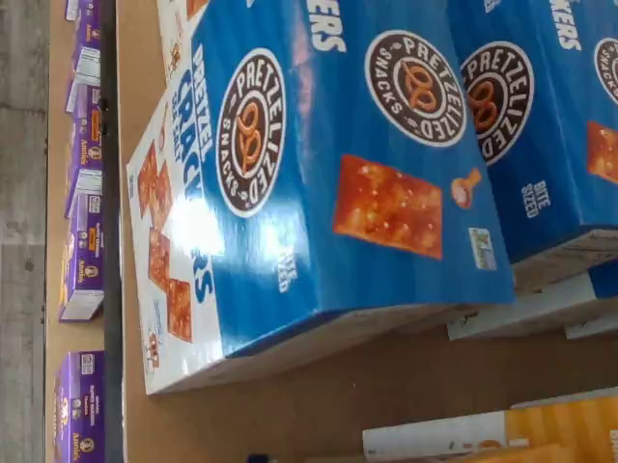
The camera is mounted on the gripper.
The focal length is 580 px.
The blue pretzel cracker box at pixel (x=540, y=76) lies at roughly 237 millimeters from the camera.
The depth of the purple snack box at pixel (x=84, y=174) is 832 millimeters.
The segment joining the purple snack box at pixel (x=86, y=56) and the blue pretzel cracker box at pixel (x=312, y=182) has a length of 866 millimeters.
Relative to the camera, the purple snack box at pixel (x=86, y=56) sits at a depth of 903 millimeters.
